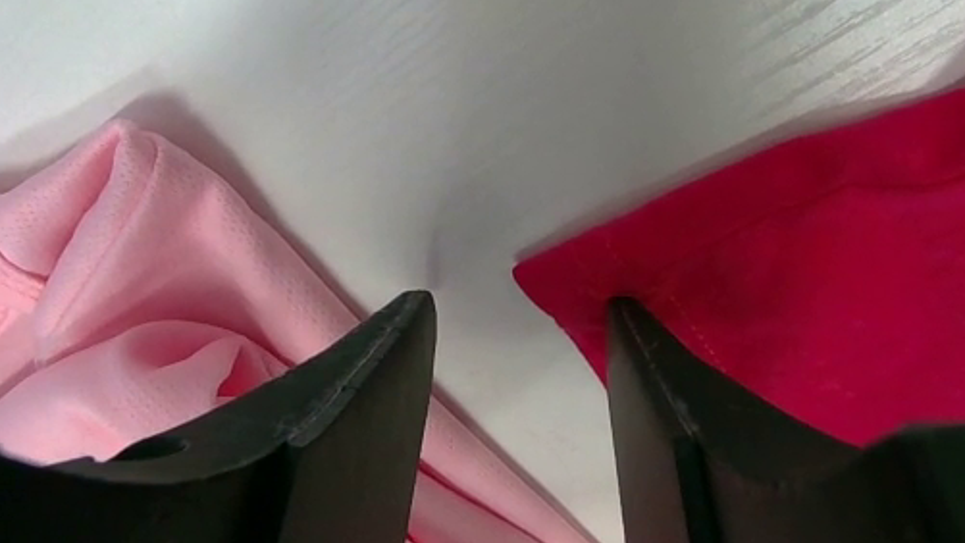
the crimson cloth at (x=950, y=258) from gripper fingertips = 3.1 inches
